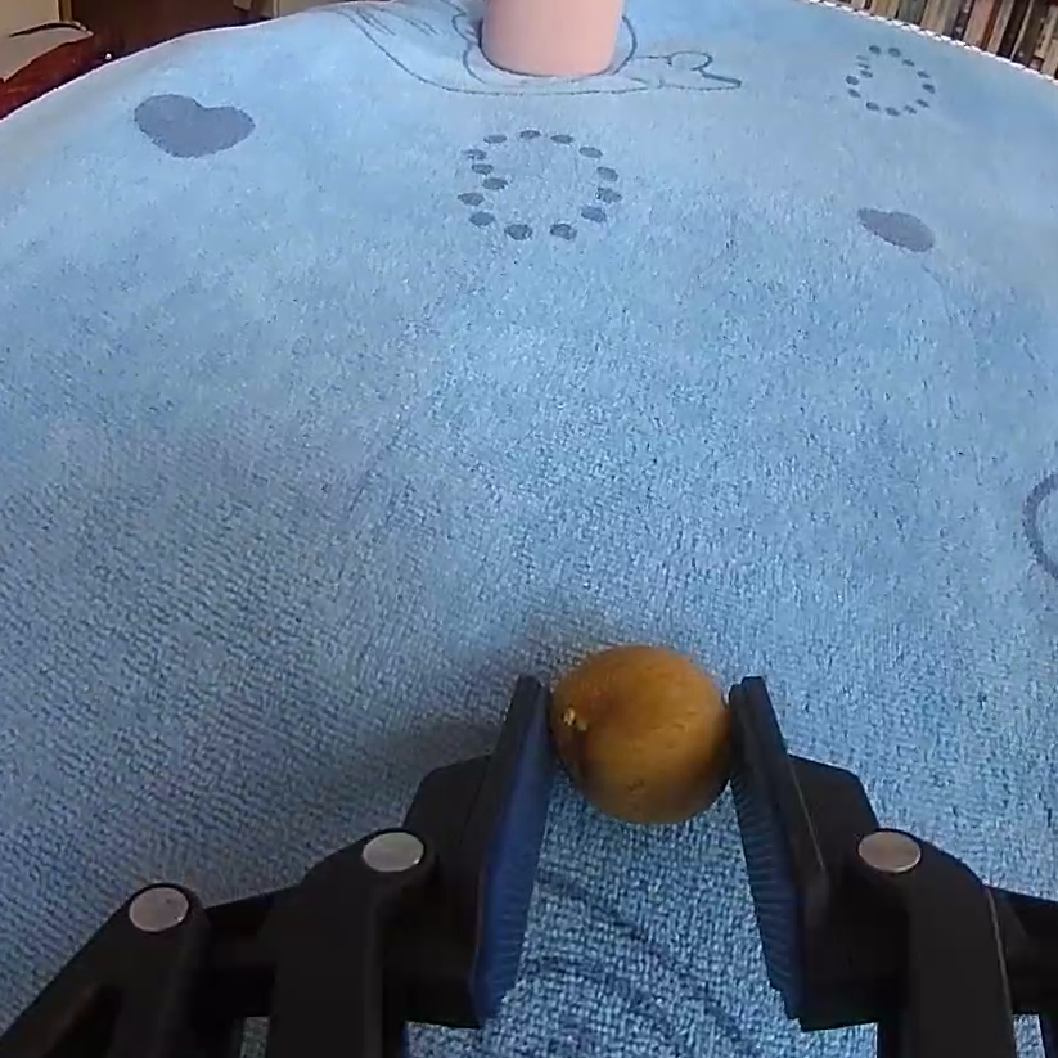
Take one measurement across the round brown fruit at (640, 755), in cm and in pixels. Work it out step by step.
Real size ≈ 2.7 cm
Opposite edges: (640, 644), (640, 824)
Size in pixels = 824 − 644 = 180 px
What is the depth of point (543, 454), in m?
0.159
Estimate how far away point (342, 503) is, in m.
0.136
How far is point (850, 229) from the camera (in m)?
0.247
